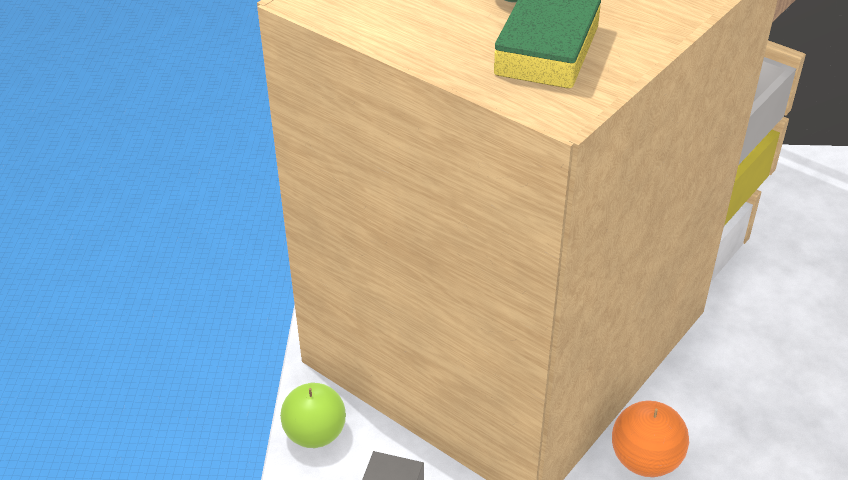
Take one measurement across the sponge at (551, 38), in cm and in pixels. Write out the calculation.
Real size ≈ 6.3 cm
Endpoints: (502, 29), (589, 45)
Apparent size = √((589 − 502)² + (45 − 29)²) = 88 px
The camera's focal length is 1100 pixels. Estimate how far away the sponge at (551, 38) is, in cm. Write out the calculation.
Distance from the camera = focal length × real size / apparent size = 1100 × 6.3 / 88 = 78.8 cm
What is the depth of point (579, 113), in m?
0.75
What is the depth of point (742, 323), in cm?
118.0
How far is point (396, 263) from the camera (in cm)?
93.2
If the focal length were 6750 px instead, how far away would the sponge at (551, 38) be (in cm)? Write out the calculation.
Distance from the camera = focal length × real size / apparent size = 6750 × 6.3 / 88 = 483.2 cm
